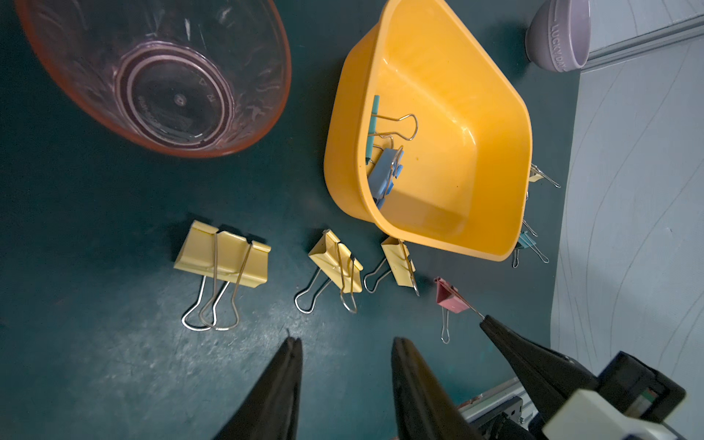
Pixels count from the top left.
Centering the tool tip on the pale yellow binder clip at pixel x=213, y=249 calls for a sideways translation of 8.0 centimetres left.
For the fingertips to be even with the pale yellow binder clip at pixel x=213, y=249, the arm must advance 6.0 centimetres.
